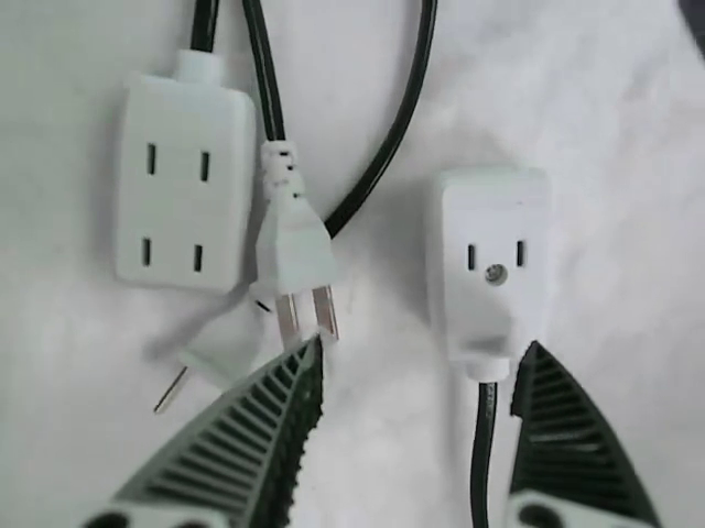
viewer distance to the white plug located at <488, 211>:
12.4 centimetres
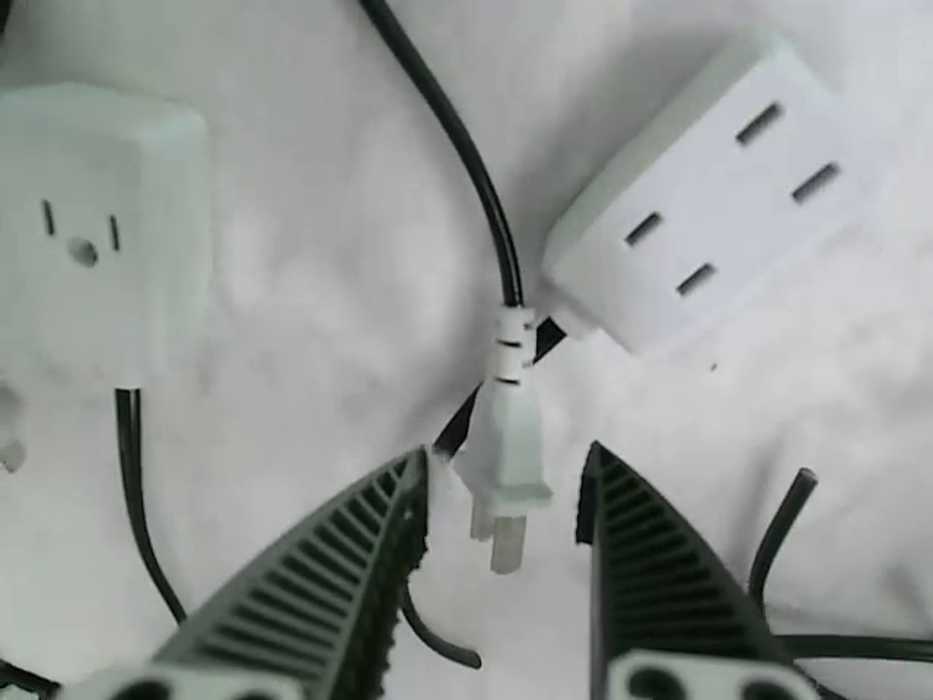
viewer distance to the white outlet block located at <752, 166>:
11.1 centimetres
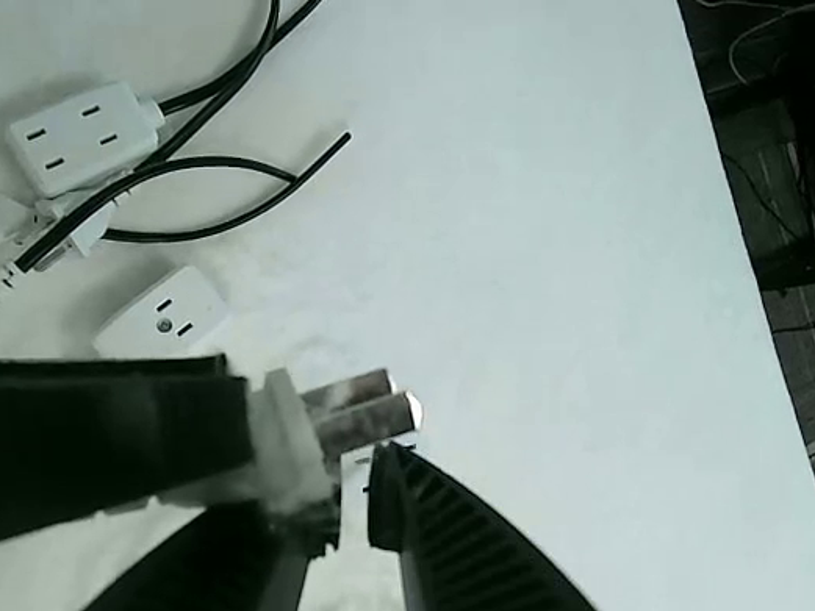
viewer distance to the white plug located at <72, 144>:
26.6 centimetres
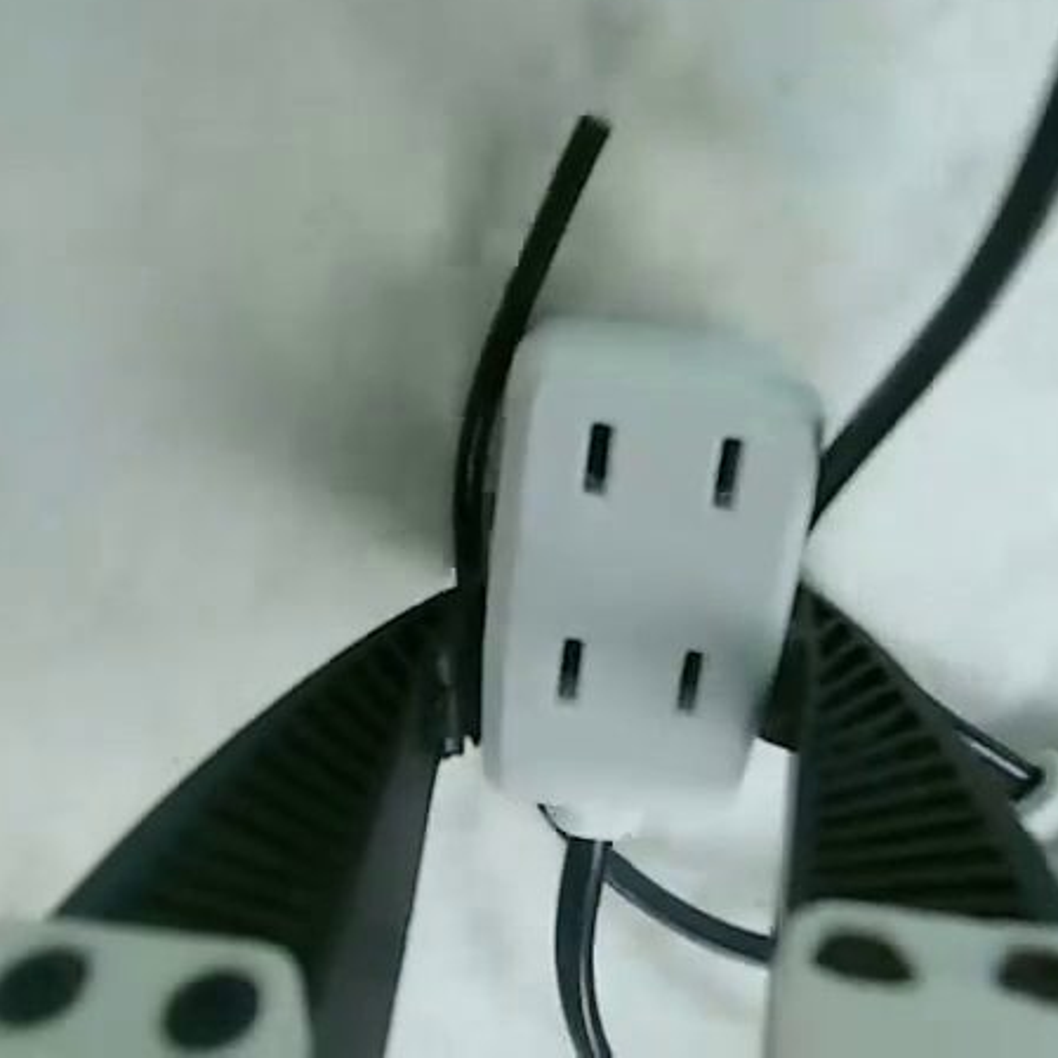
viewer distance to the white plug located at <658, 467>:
10.4 centimetres
